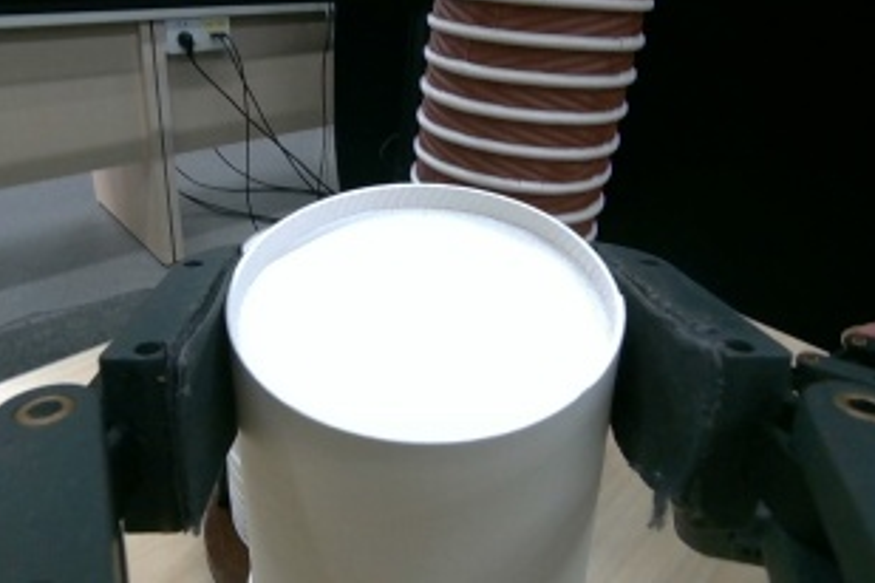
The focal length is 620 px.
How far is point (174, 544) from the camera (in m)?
0.285
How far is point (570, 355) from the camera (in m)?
0.081
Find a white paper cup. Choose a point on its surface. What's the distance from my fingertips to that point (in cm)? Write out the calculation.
Where the fingertips would meet: at (419, 284), depth: about 11.4 cm
White paper cup: at (423, 391), depth: about 7.8 cm
Ahead = object depth - fingertip depth = 7.8 - 11.4 = -3.6 cm
Right of the fingertips: about -0.3 cm
Down from the fingertips: about 1.1 cm
Distance = sqrt(ahead^2 + right^2 + down^2) = sqrt((-3.6)^2 + (-0.3)^2 + 1.1^2) = 3.8 cm
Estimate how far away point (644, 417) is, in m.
0.083
